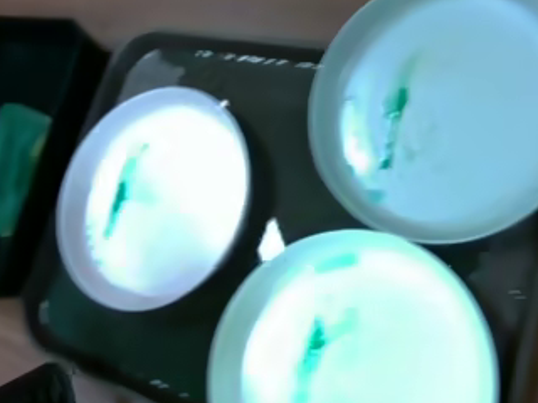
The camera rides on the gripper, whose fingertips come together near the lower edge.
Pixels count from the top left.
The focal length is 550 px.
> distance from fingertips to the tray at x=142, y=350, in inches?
14.8
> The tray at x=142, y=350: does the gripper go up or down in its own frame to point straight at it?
down
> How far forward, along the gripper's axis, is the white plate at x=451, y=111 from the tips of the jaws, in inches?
11.5
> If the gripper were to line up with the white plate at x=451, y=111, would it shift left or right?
right
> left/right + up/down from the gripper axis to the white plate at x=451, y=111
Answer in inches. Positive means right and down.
3.0, 1.4
